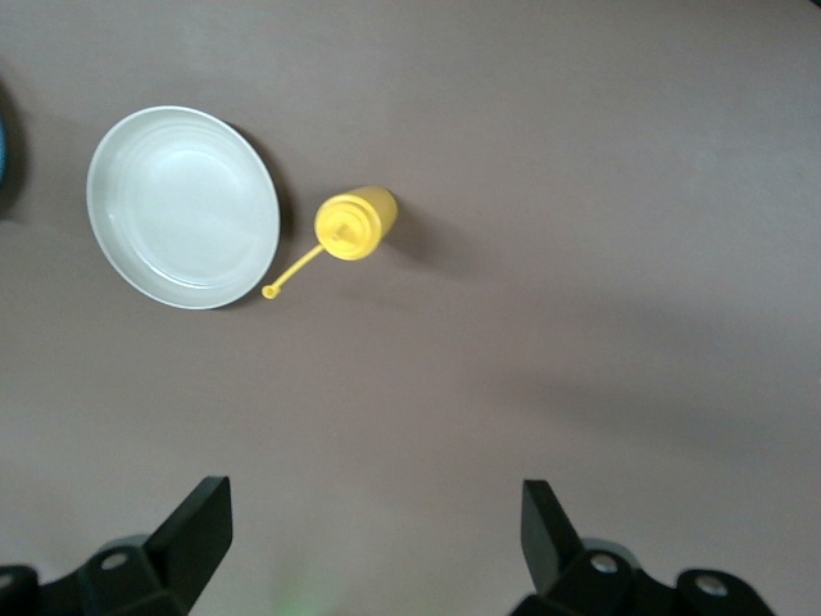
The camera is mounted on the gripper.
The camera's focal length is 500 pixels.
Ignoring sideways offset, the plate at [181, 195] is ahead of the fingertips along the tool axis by 35.9 cm.
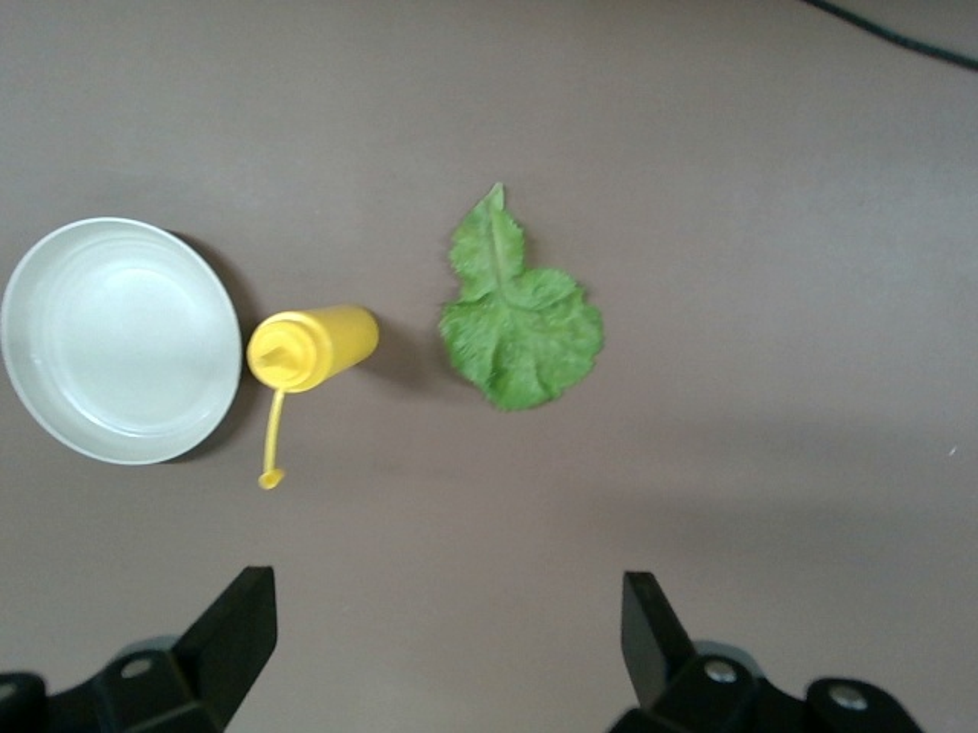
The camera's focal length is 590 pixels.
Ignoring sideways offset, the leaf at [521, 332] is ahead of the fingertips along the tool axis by 30.3 cm.
